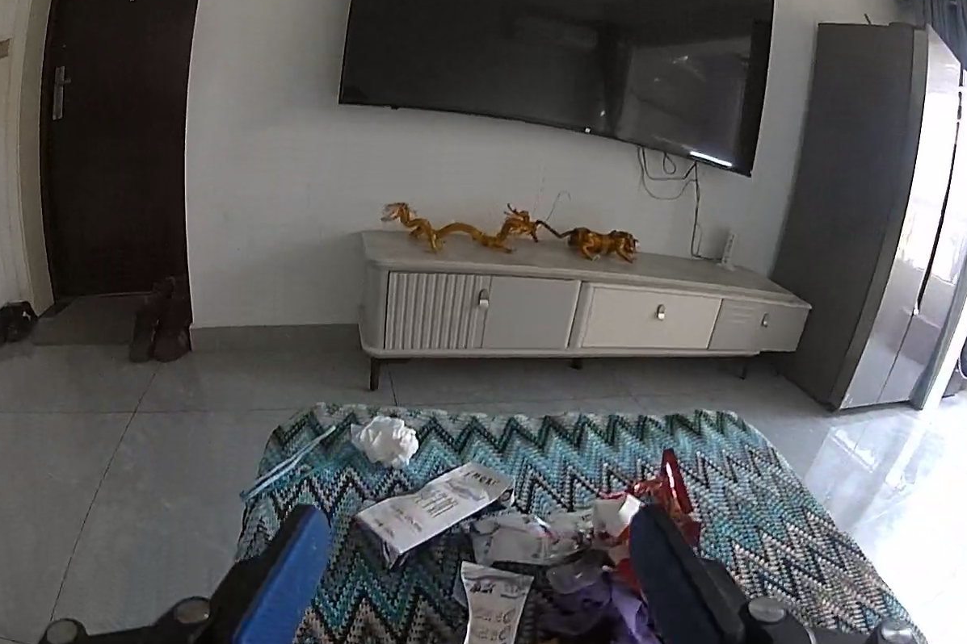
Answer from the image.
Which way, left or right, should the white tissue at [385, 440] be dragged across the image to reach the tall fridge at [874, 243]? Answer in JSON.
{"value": "right"}

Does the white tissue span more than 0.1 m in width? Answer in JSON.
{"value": false}

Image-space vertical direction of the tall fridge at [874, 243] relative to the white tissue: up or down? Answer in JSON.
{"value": "up"}

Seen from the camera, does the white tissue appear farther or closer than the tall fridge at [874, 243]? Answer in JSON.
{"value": "closer"}

